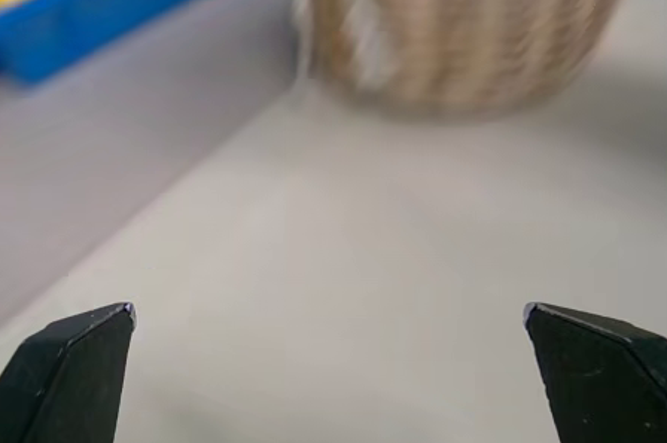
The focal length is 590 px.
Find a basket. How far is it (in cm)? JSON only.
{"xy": [463, 26], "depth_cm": 29.7}
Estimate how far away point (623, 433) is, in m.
0.076
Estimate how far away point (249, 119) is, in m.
0.376
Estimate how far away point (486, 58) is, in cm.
31.2
